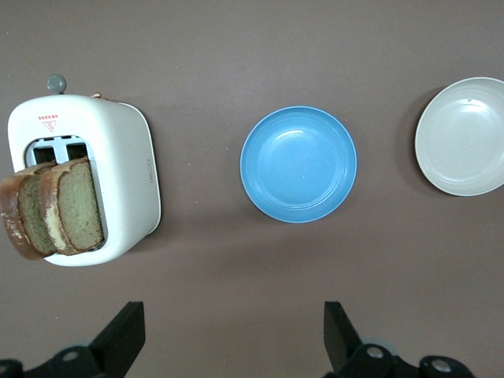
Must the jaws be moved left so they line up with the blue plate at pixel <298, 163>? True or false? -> false
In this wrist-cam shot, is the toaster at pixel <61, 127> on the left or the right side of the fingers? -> left
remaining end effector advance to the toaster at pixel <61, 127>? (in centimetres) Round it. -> 22 cm
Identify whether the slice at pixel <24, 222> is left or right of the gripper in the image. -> left
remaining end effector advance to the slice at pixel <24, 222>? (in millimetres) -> 158 mm
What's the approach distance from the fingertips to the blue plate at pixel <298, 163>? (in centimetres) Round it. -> 38 cm
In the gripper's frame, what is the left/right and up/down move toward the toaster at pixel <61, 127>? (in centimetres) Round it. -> 23 cm left and 12 cm up
